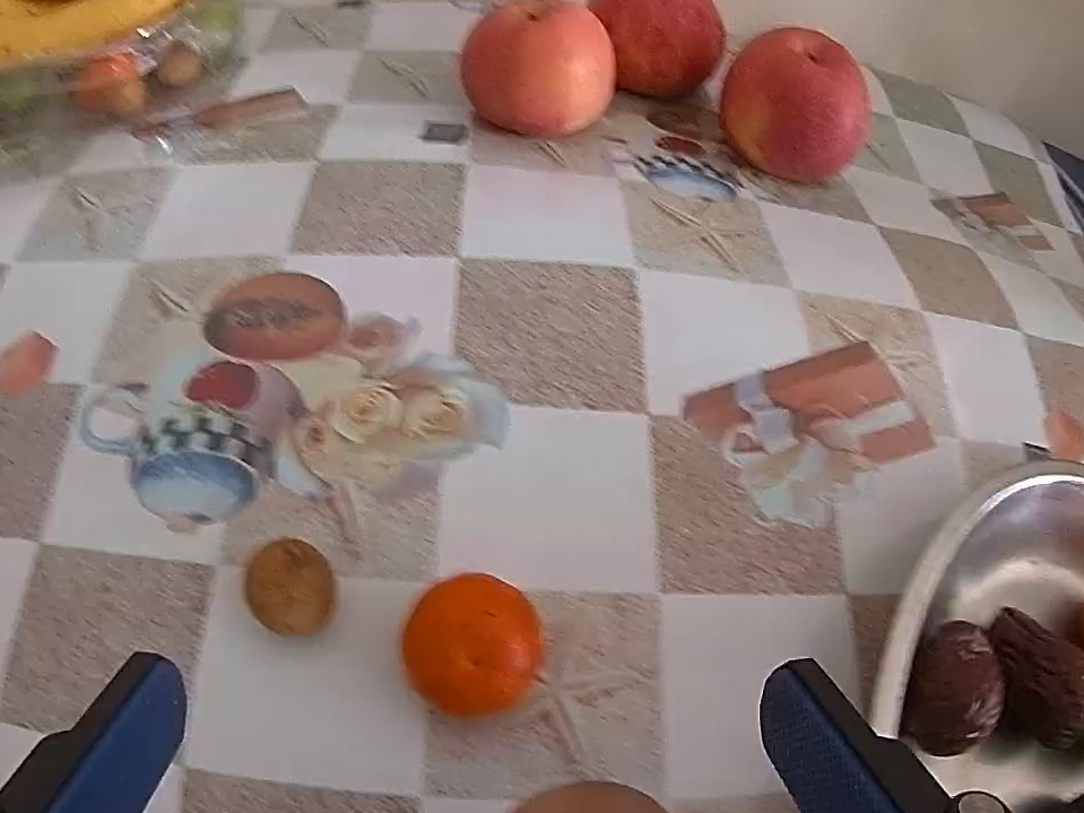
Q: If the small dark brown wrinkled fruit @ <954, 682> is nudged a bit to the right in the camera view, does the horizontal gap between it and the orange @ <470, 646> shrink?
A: No.
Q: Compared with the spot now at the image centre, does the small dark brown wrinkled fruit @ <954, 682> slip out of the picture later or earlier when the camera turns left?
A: Earlier.
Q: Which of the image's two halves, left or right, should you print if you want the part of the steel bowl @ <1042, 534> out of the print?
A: Left.
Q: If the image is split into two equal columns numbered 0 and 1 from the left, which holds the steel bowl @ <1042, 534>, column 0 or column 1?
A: Column 1.
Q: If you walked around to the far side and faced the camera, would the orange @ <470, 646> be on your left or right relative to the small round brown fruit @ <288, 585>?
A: Left.
